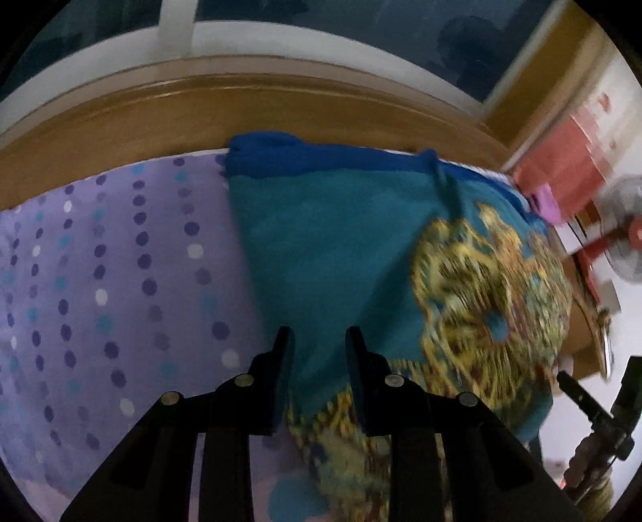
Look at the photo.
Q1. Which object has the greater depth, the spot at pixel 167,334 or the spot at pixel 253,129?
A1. The spot at pixel 253,129

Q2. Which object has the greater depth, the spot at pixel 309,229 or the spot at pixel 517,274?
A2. The spot at pixel 517,274

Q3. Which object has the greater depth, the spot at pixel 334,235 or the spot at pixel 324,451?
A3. The spot at pixel 334,235

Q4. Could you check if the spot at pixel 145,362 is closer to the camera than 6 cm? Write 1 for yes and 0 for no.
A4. 0

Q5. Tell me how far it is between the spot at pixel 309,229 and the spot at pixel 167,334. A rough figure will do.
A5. Roughly 14 cm

